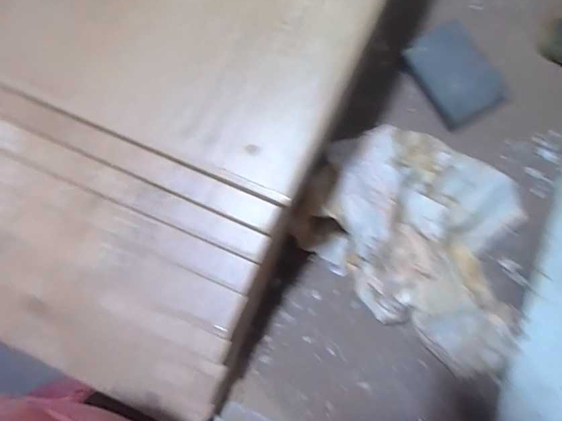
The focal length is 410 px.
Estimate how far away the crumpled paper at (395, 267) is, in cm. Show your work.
Edge pixels: (292, 220), (513, 338)
Physical span ≈ 22.7 cm
Span in pixels = √((513 − 292)² + (338 − 220)²) = 251 px
Depth = focal length × physical span ÷ span in pixels = 410 × 22.7 ÷ 251 = 37.1 cm
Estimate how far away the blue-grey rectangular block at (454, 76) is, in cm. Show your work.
Edge pixels: (425, 32), (483, 115)
Physical span ≈ 10.5 cm
Span in pixels = √((483 − 425)² + (115 − 32)²) = 101 px
Depth = focal length × physical span ÷ span in pixels = 410 × 10.5 ÷ 101 = 42.6 cm
